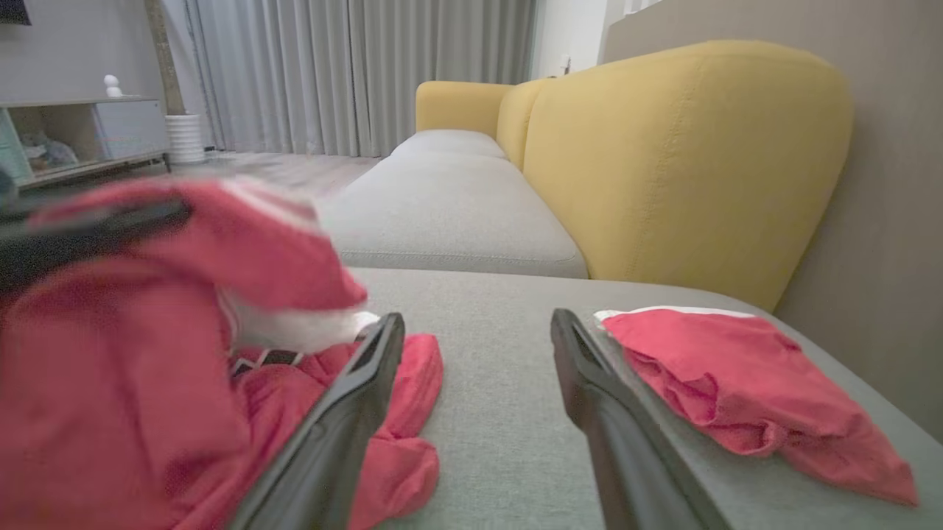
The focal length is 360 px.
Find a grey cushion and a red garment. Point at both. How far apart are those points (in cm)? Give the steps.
Grey cushion: at (443, 212), depth ≈ 72.7 cm
Red garment: at (728, 370), depth ≈ 22.4 cm
Difference across the image ≈ 30.2 cm
Depth difference = 72.7 − 22.4 = 50.3 cm
Total distance = √(difference across the image² + depth difference²) = √(30.2² + 50.3²) = 58.7 cm
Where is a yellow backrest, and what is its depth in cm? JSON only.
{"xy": [689, 137], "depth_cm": 49.8}
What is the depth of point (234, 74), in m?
3.222
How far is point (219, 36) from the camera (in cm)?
307.6
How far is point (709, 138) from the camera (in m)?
0.491
